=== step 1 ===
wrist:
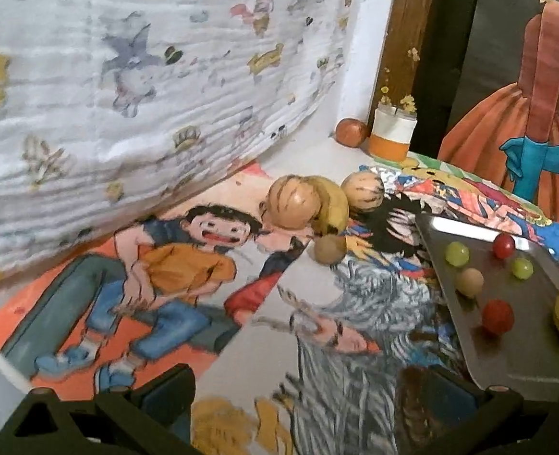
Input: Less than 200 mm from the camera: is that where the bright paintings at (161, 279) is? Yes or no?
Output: no
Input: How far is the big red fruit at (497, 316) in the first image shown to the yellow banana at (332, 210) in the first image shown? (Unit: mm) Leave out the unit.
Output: 180
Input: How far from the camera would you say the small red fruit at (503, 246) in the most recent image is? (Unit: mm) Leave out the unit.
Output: 360
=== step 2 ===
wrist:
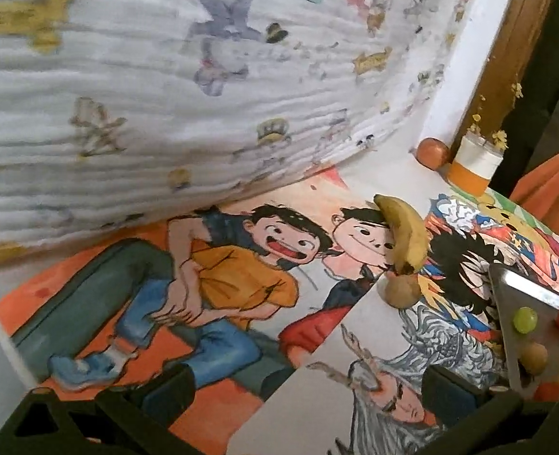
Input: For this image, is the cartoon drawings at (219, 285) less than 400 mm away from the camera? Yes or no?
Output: yes
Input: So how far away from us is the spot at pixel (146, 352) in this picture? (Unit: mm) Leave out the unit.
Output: 171
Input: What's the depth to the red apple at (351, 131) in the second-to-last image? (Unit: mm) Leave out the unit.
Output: 690
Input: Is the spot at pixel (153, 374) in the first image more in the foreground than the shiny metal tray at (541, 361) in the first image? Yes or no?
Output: yes
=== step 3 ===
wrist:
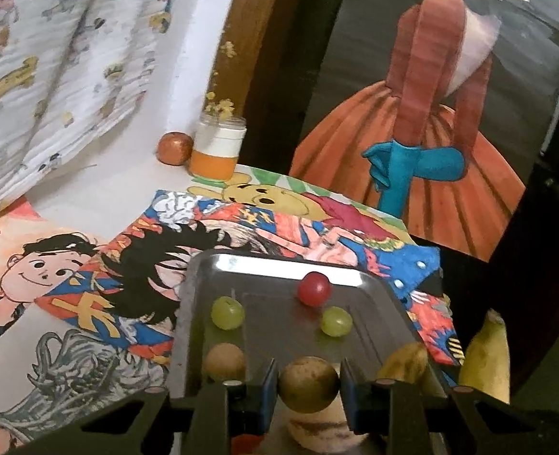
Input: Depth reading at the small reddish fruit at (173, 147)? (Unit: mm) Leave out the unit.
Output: 594
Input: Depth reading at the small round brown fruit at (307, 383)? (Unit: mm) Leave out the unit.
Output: 123
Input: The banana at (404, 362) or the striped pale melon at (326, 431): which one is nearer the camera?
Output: striped pale melon
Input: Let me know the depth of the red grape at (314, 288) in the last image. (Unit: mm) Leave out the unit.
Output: 310
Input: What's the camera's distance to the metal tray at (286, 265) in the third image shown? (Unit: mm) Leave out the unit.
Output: 356
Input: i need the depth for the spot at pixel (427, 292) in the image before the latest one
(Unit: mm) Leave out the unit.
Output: 289
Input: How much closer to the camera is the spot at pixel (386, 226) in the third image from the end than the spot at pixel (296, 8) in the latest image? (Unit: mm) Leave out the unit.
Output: 334
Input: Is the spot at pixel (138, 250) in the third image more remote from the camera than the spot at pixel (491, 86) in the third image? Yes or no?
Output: no
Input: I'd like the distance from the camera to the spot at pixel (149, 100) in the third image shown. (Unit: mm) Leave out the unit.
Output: 559
